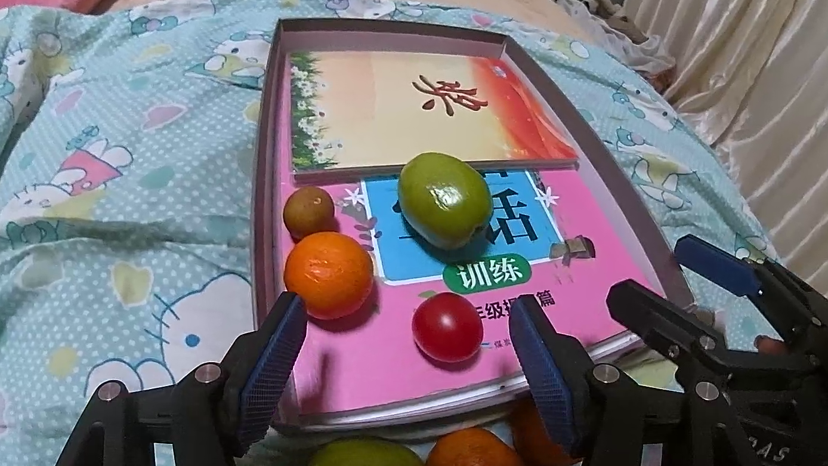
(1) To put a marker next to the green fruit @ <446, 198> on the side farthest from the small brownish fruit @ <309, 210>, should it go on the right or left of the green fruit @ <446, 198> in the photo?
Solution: right
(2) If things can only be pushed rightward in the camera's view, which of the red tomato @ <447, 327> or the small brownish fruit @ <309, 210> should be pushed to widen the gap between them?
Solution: the red tomato
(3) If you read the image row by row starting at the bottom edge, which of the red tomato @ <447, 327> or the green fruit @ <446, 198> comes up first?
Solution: the red tomato
